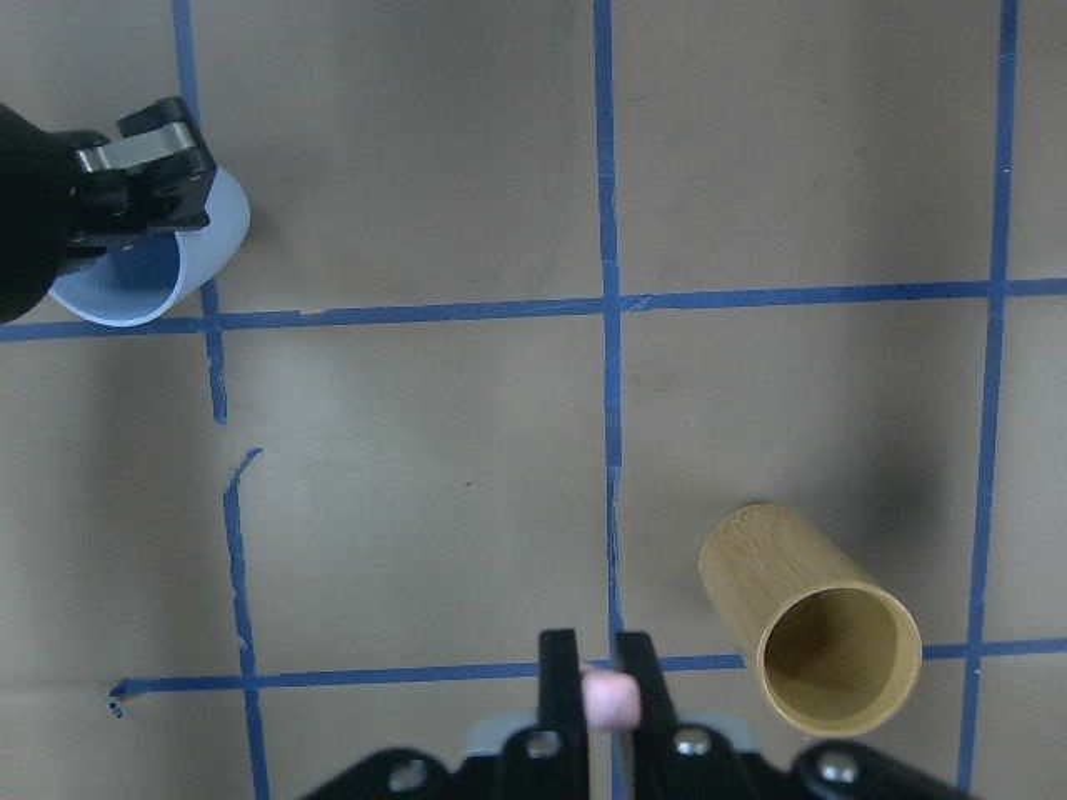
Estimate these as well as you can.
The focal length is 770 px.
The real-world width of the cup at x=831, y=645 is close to seven centimetres.
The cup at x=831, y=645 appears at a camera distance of forty-five centimetres.
